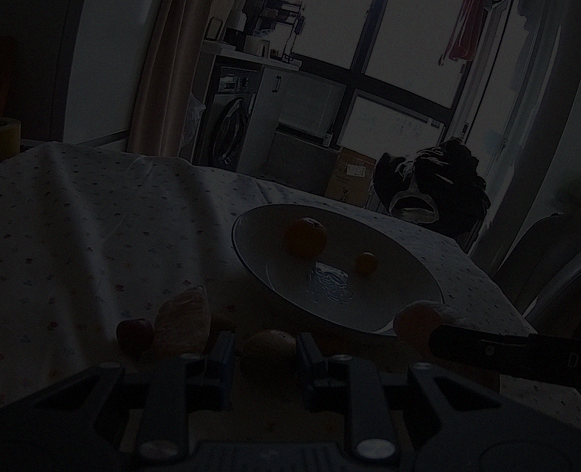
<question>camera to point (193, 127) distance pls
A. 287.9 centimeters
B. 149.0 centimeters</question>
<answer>B</answer>
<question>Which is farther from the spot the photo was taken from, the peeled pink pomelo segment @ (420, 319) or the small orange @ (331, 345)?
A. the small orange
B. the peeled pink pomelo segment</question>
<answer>A</answer>
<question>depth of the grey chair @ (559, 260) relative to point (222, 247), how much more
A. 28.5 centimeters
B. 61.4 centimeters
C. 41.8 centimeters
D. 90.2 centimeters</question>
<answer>B</answer>
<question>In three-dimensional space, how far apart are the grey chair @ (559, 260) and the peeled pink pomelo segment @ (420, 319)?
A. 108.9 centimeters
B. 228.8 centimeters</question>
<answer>A</answer>
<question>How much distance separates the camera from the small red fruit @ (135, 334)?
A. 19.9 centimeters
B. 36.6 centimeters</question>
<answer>A</answer>
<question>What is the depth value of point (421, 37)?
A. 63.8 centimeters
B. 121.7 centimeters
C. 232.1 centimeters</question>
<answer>C</answer>
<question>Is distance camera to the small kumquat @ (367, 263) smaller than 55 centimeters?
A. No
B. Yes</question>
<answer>B</answer>
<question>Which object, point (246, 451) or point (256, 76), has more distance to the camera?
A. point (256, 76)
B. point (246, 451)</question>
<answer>A</answer>
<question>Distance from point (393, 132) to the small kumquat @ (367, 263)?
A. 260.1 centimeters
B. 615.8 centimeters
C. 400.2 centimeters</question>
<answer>A</answer>
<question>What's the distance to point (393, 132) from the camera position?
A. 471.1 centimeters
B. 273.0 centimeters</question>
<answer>B</answer>
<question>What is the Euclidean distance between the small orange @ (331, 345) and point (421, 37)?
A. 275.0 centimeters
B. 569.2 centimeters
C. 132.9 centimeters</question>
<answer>A</answer>
